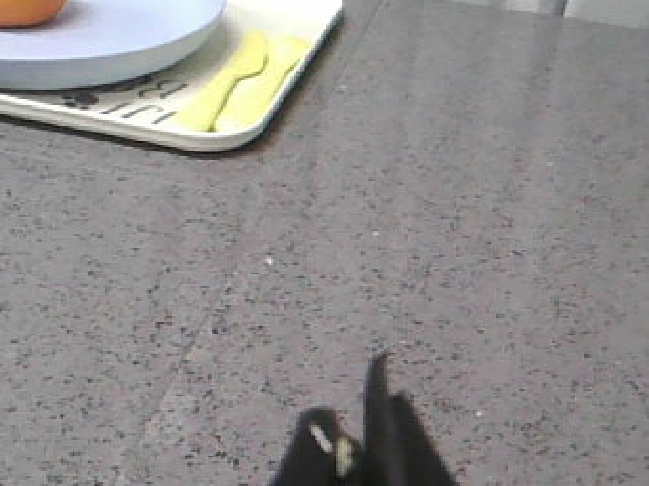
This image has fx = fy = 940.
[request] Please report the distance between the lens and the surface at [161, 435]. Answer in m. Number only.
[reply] 0.329
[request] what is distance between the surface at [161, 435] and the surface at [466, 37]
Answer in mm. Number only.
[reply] 441
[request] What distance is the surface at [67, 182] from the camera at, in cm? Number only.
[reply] 46.1
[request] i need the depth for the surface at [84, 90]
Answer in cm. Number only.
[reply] 54.2
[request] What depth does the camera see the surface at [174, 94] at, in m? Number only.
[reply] 0.549
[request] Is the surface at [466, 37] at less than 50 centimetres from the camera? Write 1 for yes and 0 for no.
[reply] 0
